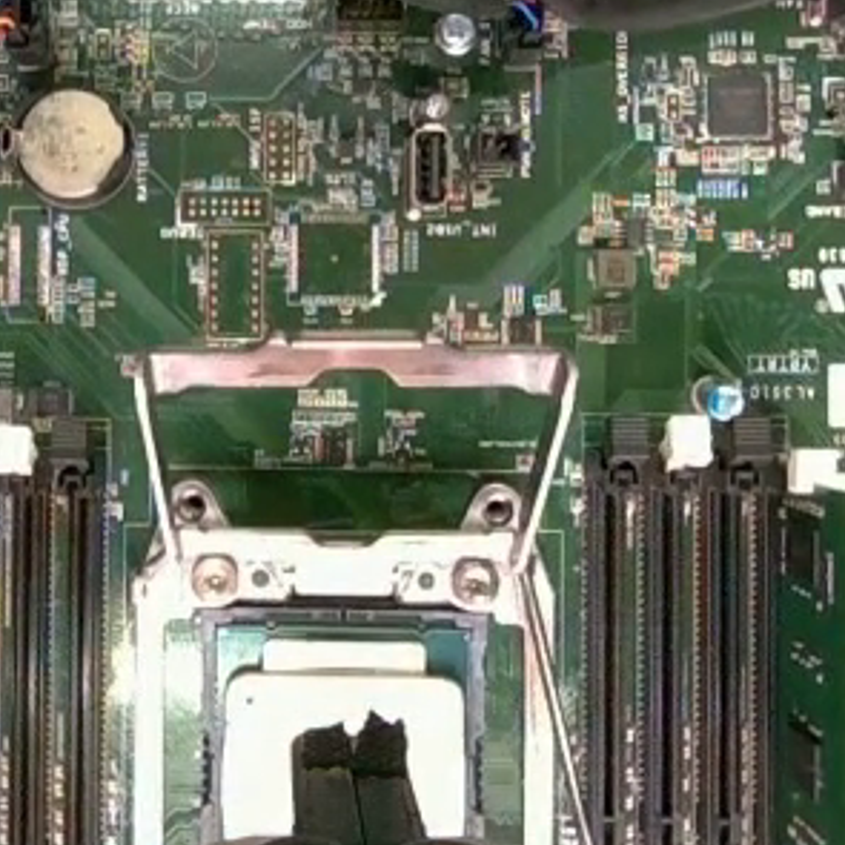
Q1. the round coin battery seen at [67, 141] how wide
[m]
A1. 0.023

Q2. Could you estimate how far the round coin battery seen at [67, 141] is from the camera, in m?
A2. 0.208

